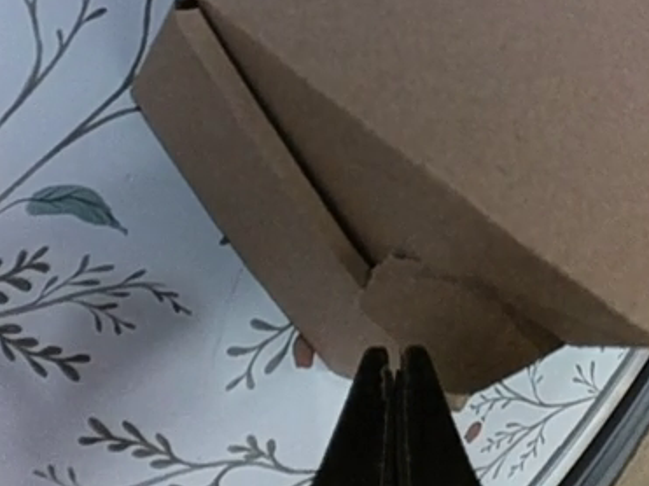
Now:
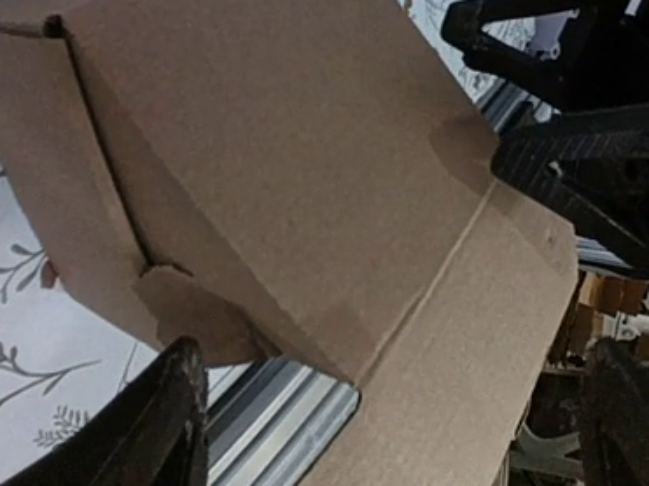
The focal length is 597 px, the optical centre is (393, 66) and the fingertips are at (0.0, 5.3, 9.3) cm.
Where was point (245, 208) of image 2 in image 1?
[447, 129]
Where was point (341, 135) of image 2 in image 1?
[568, 38]
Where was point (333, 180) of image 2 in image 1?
[571, 85]
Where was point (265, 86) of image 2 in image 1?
[453, 6]
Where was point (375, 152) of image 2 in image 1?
[621, 50]
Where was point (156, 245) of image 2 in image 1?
[368, 235]
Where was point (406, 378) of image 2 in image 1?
out of view
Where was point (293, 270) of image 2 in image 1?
[533, 193]
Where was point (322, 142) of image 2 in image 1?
[545, 49]
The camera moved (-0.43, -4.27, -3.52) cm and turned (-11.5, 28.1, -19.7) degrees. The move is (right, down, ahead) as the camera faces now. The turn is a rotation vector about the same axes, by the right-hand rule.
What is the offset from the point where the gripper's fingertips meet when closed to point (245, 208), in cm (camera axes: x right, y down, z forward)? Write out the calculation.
Same point in image 1: (447, 129)
Lens distortion: small
With the camera's turn undone = (447, 129) rotated by (11.5, -28.1, 19.7) degrees = (140, -29)
Disparity in y = -29 - 208 = -237 px
Pixels from centre = -29 - 66 = -95 px
Depth = (focal length × move down - pixels from centre × move ahead) / disparity = (597 × (-4.27) - (-95) × (-3.52)) / (-237) = (-2549.19 - 334.4) / (-237) = -2883.59 / (-237) = 12.2 cm
Right of the camera = (x - centre x) × depth / focal length = (245 - 393) × 12.2 / 597 = -3.0 cm
Down from the camera = (y - centre y) × depth / focal length = (208 - 66) × 12.2 / 597 = 2.9 cm
From the fingertips = (right, down, depth) - fingertips = (-3.0, 2.9, 12.2) - (0.0, 5.3, 9.3) = (-3.0, -2.4, 2.9) cm
Between the fingers? no
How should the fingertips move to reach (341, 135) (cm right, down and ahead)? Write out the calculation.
Same point in image 1: (568, 38)
Lens distortion: small
With the camera's turn undone = (568, 38) rotated by (11.5, -28.1, 19.7) degrees = (295, -72)
Disparity in y = -72 - 135 = -207 px
Pixels from centre = -72 - 66 = -138 px
Depth = (focal length × move down - pixels from centre × move ahead) / disparity = (597 × (-4.27) - (-138) × (-3.52)) / (-207) = (-2549.19 - 485.76) / (-207) = -3034.95 / (-207) = 14.7 cm
Right of the camera = (x - centre x) × depth / focal length = (341 - 393) × 14.7 / 597 = -1.3 cm
Down from the camera = (y - centre y) × depth / focal length = (135 - 66) × 14.7 / 597 = 1.7 cm
From the fingertips = (right, down, depth) - fingertips = (-1.3, 1.7, 14.7) - (0.0, 5.3, 9.3) = (-1.3, -3.6, 5.4) cm
Between the fingers? no
